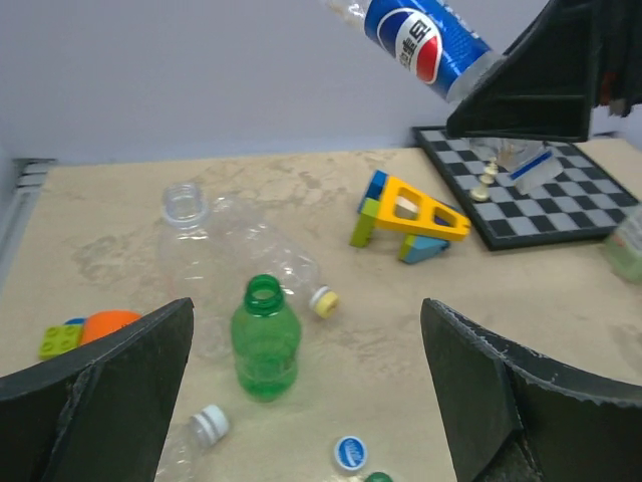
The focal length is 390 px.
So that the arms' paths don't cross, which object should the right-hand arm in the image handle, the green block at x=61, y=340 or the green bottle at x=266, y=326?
the green bottle
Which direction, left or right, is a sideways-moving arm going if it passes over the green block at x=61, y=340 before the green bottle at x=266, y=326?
right
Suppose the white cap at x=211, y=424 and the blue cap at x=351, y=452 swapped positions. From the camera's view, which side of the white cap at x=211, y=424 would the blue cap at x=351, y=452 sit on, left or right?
left
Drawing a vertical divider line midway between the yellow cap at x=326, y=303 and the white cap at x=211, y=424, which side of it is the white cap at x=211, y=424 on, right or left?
left
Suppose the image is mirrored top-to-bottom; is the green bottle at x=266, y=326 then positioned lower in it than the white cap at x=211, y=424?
yes
